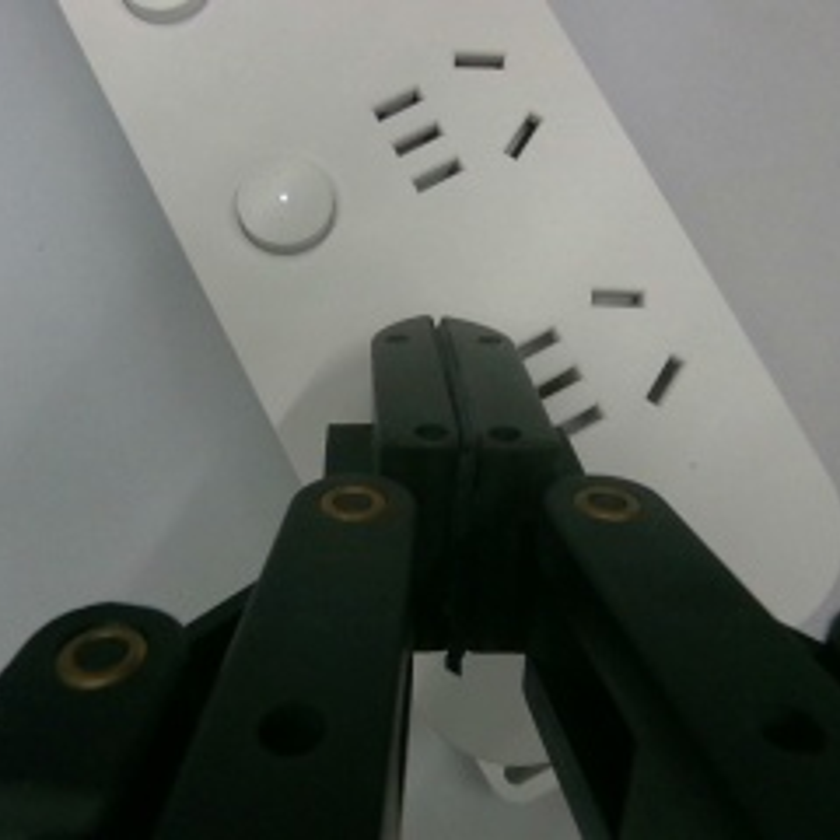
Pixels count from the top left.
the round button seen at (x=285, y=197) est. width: 1.4 cm
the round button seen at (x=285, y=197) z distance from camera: 11.1 cm
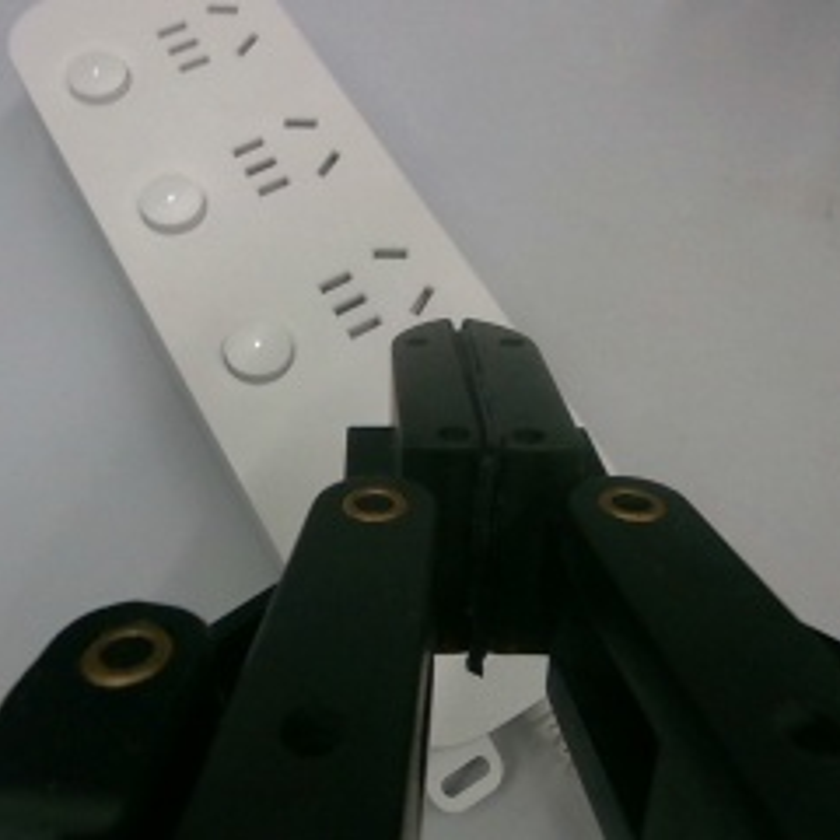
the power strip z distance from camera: 16.9 cm
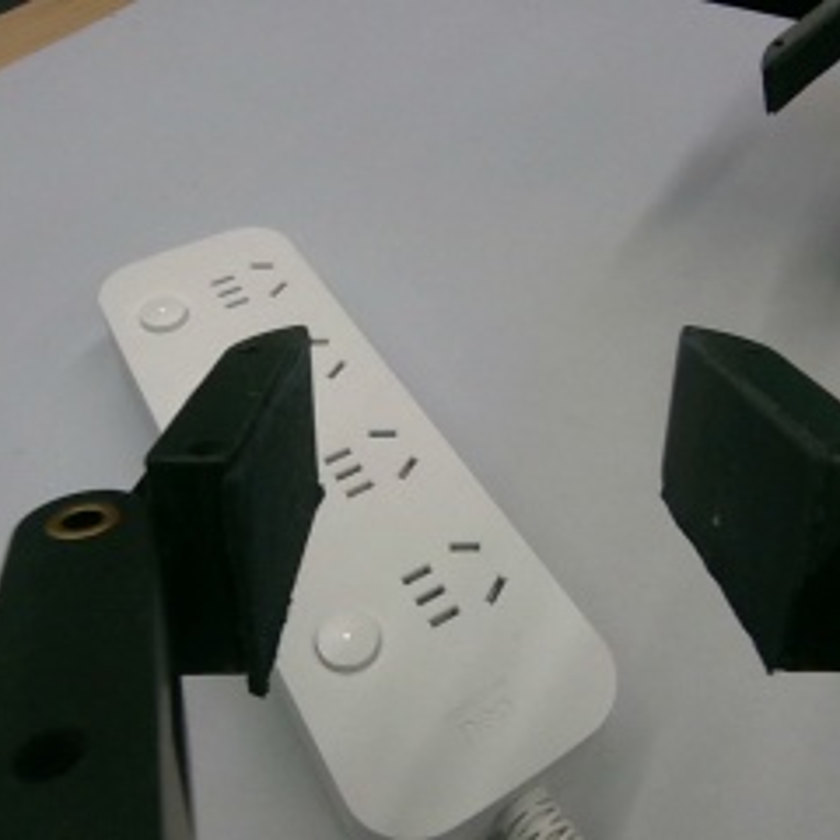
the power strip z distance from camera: 17.2 cm
